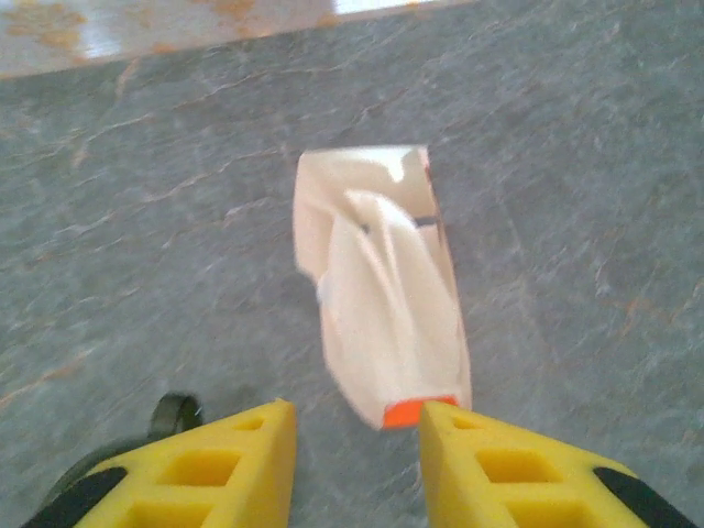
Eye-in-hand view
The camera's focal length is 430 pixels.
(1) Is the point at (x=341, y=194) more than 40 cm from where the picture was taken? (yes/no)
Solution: no
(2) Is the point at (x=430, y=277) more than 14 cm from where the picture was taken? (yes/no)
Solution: yes
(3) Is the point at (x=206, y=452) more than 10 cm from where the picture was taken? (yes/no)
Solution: no
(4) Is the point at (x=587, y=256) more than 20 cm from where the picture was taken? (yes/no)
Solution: yes
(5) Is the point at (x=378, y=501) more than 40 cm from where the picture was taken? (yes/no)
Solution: no
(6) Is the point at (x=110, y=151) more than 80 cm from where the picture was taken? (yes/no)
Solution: no
